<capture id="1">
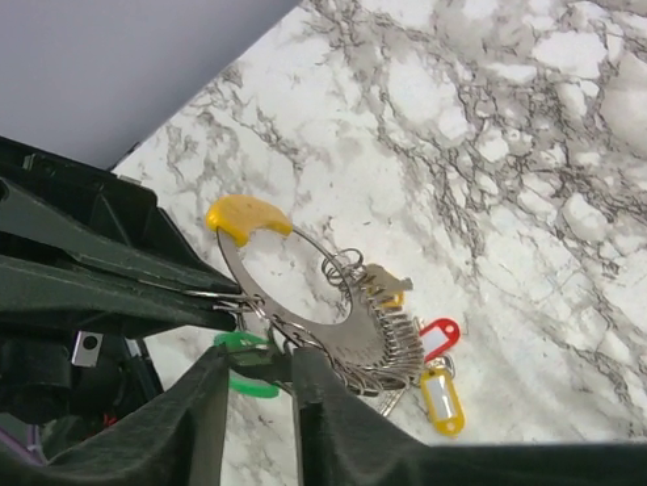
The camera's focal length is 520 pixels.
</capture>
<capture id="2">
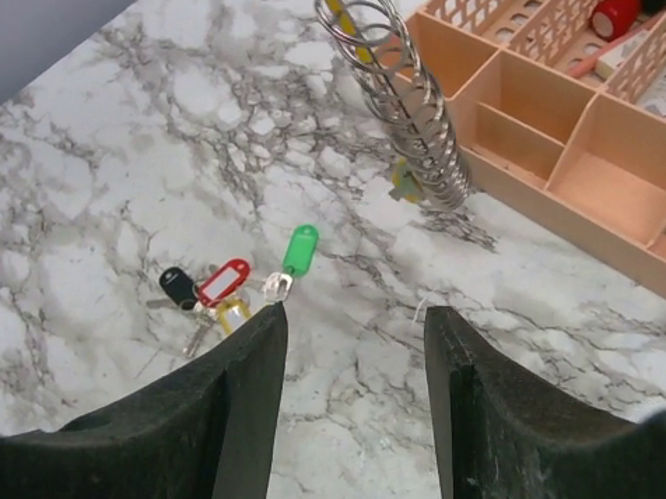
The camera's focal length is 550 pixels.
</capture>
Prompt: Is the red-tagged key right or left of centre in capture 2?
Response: left

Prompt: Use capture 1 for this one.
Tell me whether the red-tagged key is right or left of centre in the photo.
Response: right

